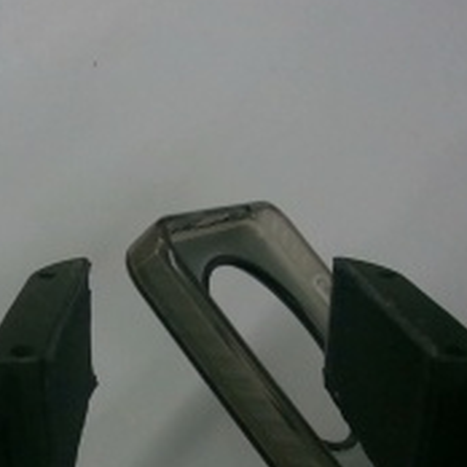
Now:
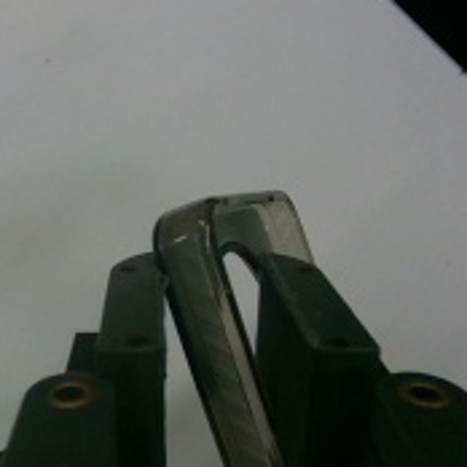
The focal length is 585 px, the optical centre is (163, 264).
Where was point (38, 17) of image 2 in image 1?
[77, 30]
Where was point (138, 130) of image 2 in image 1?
[189, 124]
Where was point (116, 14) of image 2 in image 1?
[152, 13]
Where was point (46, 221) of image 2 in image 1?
[111, 228]
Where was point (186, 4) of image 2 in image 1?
out of view
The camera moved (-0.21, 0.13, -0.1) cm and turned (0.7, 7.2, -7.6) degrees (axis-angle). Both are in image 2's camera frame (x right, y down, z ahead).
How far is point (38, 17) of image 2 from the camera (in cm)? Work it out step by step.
Match in image 1: (77, 30)
Lens distortion: small
Without the rotation = (77, 30) rotated by (-0.7, -7.2, 7.6) degrees = (33, 18)
Shift in x = 33 - 38 = -5 px, too small to triangulate
Estimated depth ≈ 29.5 cm
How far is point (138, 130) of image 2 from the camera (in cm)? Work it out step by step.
Match in image 1: (189, 124)
Lens distortion: small
Without the rotation = (189, 124) rotated by (-0.7, -7.2, 7.6) degrees = (133, 131)
Shift in x = 133 - 138 = -5 px, too small to triangulate
Estimated depth ≈ 28.4 cm
